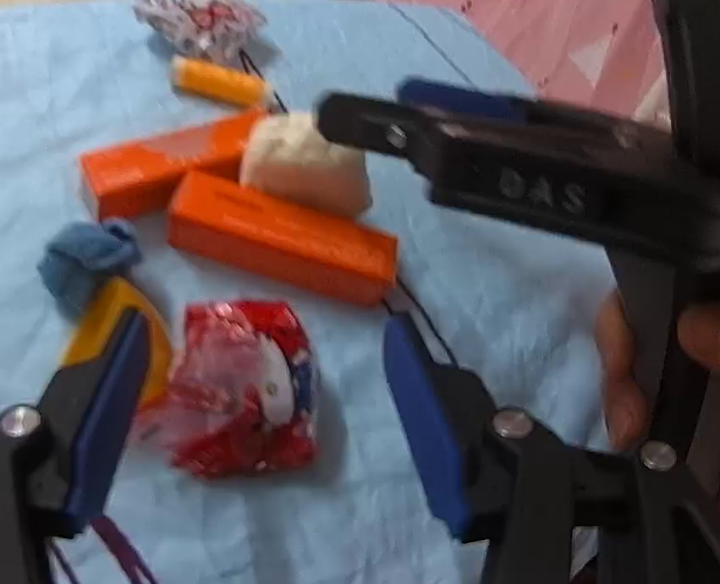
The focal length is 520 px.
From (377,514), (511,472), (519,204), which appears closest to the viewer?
(511,472)

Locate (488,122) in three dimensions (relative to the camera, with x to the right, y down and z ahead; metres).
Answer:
(0.037, -0.046, 0.137)

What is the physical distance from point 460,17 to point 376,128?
345 millimetres

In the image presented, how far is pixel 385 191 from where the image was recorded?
26.6 centimetres

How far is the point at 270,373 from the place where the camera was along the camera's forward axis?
0.157m

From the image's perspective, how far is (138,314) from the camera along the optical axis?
109 mm

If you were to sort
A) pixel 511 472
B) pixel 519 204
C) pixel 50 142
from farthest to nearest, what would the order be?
pixel 50 142 → pixel 519 204 → pixel 511 472

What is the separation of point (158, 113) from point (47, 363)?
0.142 m

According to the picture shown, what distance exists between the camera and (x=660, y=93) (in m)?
0.604

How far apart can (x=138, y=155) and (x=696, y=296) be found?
204 mm

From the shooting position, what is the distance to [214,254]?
201 millimetres

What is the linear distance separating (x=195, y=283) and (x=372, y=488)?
0.103m

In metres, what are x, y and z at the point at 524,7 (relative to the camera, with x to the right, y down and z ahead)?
(0.494, -0.757, 1.246)

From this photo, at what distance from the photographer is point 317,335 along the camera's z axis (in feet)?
0.671

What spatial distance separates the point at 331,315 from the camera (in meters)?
0.211

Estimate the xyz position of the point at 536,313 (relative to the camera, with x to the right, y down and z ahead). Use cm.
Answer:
(8.9, 1.3, 25.3)

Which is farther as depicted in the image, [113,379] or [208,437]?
[208,437]

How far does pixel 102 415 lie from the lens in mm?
83

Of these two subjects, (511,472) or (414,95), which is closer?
(511,472)

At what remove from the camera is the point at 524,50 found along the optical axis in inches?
50.79

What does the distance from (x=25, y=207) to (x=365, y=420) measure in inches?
6.38

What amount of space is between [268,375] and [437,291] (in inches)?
4.20

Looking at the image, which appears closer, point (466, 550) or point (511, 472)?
point (511, 472)
